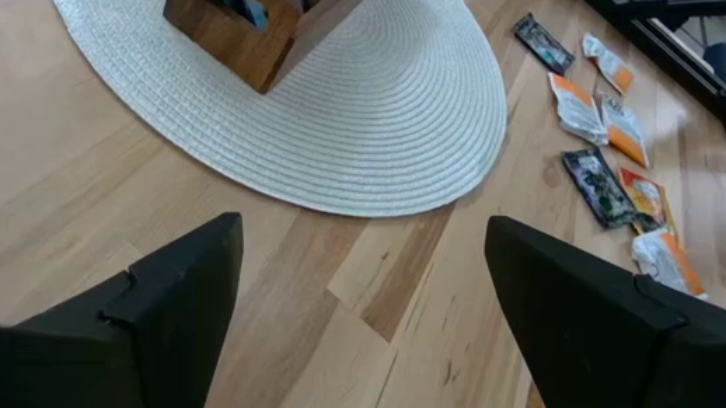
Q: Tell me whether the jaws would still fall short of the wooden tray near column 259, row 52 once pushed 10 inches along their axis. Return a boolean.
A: false
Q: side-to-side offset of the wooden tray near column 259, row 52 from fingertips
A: 2.1 inches to the left
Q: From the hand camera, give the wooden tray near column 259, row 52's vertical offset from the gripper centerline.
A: 0.9 inches up
